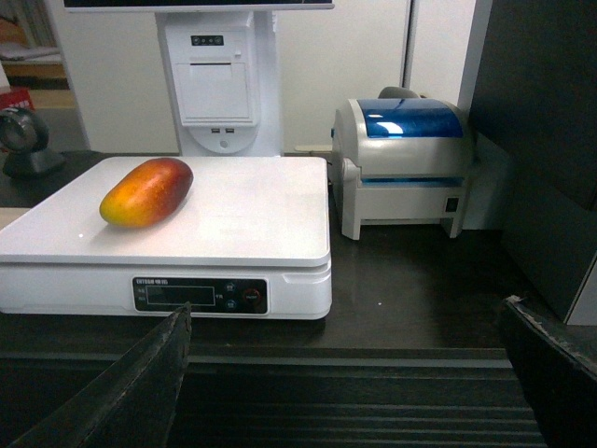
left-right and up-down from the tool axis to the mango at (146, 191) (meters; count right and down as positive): -0.174, 0.084
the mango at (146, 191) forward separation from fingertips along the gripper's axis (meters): 0.267
